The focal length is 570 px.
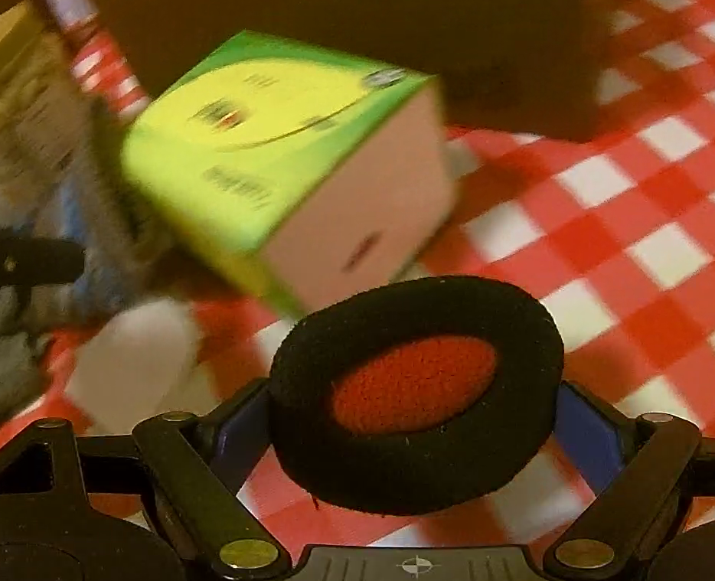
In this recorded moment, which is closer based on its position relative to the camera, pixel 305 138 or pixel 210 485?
pixel 210 485

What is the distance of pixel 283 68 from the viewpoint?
9.27 inches

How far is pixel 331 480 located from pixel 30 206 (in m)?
0.305

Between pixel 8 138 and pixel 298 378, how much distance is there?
0.274 metres

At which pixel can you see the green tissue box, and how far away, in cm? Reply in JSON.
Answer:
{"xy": [271, 151], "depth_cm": 20.2}

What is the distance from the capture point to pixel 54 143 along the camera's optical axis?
1.050 ft

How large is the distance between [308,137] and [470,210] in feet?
0.337

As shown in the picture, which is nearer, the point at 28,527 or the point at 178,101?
the point at 28,527

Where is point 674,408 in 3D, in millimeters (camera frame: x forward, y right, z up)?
(189, 117, -46)

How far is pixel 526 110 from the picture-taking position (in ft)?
0.900

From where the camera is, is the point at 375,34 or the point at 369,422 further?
the point at 375,34

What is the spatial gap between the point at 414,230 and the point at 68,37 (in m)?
0.535

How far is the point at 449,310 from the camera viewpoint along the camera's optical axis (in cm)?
15.5

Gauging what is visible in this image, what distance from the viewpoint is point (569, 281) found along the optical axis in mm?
234

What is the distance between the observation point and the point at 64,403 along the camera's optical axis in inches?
11.02

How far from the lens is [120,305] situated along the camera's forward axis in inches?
11.71

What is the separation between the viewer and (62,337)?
309mm

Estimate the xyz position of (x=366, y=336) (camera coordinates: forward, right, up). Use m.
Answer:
(0.156, 0.002, -0.013)
